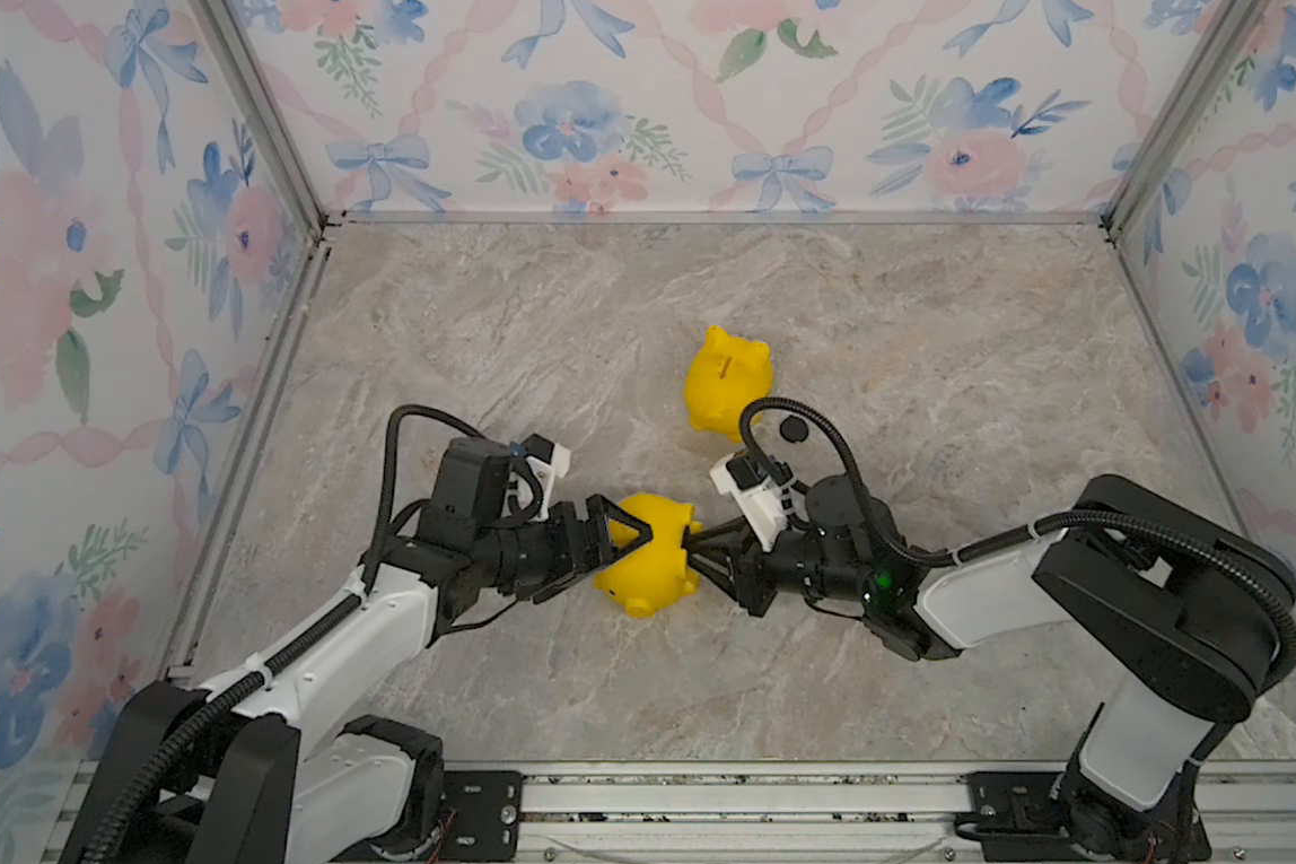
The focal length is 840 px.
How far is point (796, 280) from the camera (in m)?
1.168
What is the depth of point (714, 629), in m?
0.868
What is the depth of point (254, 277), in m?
1.119
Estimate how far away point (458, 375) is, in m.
1.064
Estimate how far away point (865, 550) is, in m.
0.706
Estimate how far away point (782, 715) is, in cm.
81.8
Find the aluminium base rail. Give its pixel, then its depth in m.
(688, 835), 0.752 m
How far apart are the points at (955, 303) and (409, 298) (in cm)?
73.9
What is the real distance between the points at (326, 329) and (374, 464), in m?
0.229
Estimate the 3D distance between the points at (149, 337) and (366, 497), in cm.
28.4
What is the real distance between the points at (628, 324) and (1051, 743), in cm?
65.3
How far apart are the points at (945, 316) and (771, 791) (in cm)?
61.9
